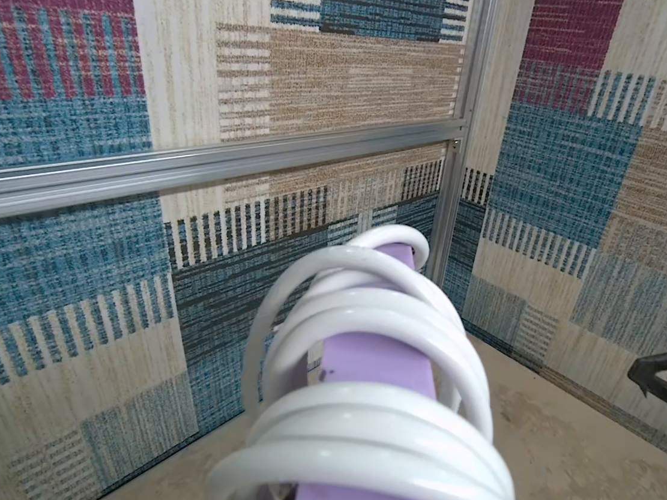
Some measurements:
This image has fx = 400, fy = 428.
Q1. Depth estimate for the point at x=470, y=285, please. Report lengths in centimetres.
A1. 86.0 centimetres or so.

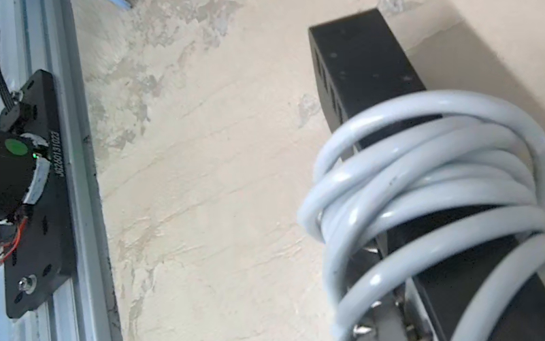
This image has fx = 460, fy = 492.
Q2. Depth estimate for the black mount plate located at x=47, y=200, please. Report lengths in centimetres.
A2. 40.9 centimetres or so.

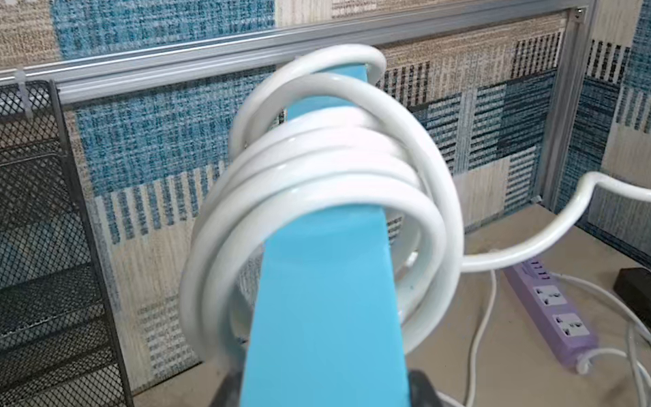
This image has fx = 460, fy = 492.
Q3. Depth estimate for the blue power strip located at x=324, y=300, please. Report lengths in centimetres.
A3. 10.1 centimetres or so.

